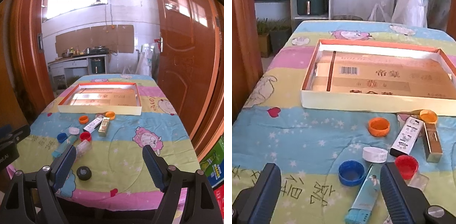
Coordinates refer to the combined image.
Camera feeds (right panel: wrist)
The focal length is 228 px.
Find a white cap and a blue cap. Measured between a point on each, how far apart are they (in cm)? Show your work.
White cap: pixel (374, 154), depth ≈ 26.2 cm
Blue cap: pixel (351, 172), depth ≈ 25.8 cm
Offset across the image ≈ 3.5 cm
Depth offset = 26.2 − 25.8 = 0.4 cm
Distance = √(offset across the image² + depth offset²) = √(3.5² + 0.4²) = 3.5 cm
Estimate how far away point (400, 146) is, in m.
0.283
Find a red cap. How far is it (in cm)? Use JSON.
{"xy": [407, 165], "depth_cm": 26.7}
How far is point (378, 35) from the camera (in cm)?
65.2
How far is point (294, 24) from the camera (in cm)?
186.5
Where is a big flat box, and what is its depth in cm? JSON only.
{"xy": [389, 106], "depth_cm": 34.4}
